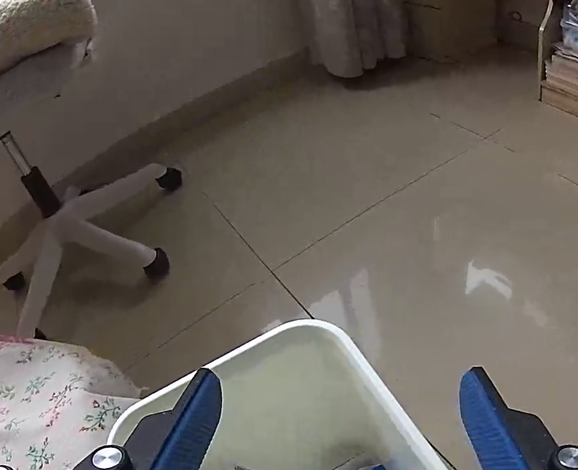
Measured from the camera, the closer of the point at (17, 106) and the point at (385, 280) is the point at (17, 106).
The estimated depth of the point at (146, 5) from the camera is 106.0 cm.
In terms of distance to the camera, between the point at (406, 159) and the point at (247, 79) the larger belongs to the point at (247, 79).
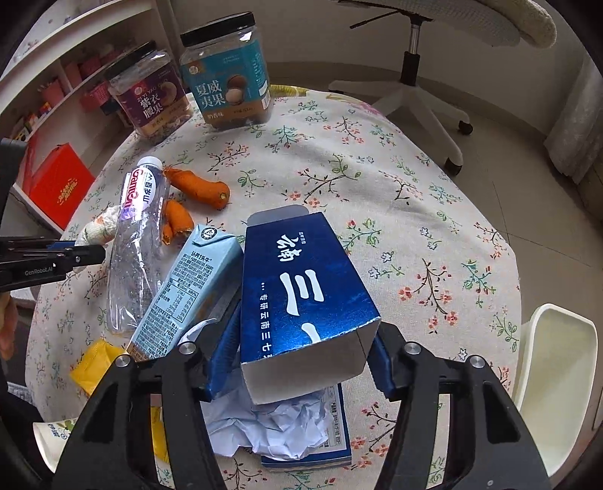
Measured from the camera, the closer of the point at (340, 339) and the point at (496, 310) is the point at (340, 339).
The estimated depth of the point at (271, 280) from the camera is 10.5 cm.
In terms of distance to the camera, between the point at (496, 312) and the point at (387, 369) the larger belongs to the point at (496, 312).
